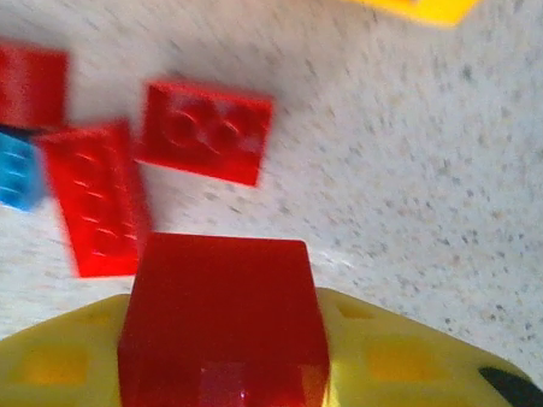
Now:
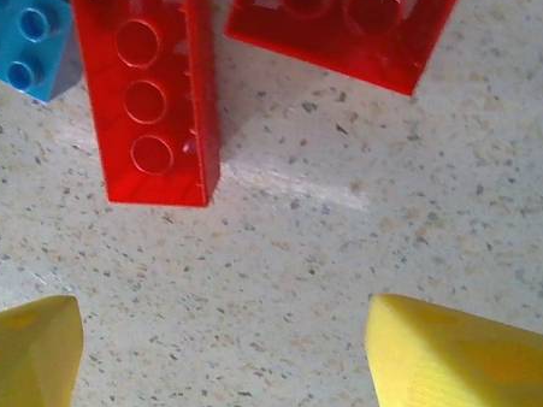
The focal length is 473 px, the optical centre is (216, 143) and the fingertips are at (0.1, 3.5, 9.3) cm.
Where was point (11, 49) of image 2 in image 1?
[1, 180]
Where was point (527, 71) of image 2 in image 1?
[345, 159]
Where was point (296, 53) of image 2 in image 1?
[184, 167]
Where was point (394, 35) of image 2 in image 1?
[239, 151]
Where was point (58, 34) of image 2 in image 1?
[32, 167]
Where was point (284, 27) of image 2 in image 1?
[173, 152]
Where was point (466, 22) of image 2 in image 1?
[299, 132]
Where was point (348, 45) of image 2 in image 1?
[214, 159]
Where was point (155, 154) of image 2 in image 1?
[105, 241]
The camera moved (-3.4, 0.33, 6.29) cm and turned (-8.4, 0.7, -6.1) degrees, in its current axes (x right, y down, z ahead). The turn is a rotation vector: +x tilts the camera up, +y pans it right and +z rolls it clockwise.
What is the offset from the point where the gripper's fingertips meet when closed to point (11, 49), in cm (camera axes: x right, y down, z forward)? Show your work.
In image 1: (1, 180)
Lens distortion: small
With the camera's turn undone = (1, 180) rotated by (8.4, -0.7, 6.1) degrees = (-6, 87)
Disparity in y = 87 − 49 = 38 px
Pixels from centre = 87 − 143 = -56 px
Depth = (focal length × move down − pixels from centre × move ahead) / disparity = (473 × 0.33 − (-56) × 6.29) / 38 = (156.09 − (-352.24)) / 38 = 508.33 / 38 = 13.4 cm
Right of the camera = (x − centre x) × depth / focal length = (11 − 216) × 13.4 / 473 = -5.8 cm
Down from the camera = (y − centre y) × depth / focal length = (49 − 143) × 13.4 / 473 = -2.7 cm
Offset = (right, down, depth) − fingertips = (-5.8, -2.7, 13.4) − (0.1, 3.5, 9.3) = (-5.9, -6.2, 4.1) cm
Between the fingers? no
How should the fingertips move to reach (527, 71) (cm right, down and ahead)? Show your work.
In image 1: (345, 159)
Lens distortion: small
With the camera's turn undone = (345, 159) rotated by (8.4, -0.7, 6.1) degrees = (341, 103)
Disparity in x = 341 − 527 = -186 px
Pixels from centre = 341 − 216 = 125 px
Depth = (focal length × move right − pixels from centre × move ahead) / disparity = (473 × (-3.4) − 125 × 6.29) / (-186) = (-1608.2 − 786.25) / (-186) = -2394.45 / (-186) = 12.9 cm
Right of the camera = (x − centre x) × depth / focal length = (527 − 216) × 12.9 / 473 = 8.5 cm
Down from the camera = (y − centre y) × depth / focal length = (71 − 143) × 12.9 / 473 = -2.0 cm
Offset = (right, down, depth) − fingertips = (8.5, -2.0, 12.9) − (0.1, 3.5, 9.3) = (8.4, -5.5, 3.6) cm
Between the fingers? no
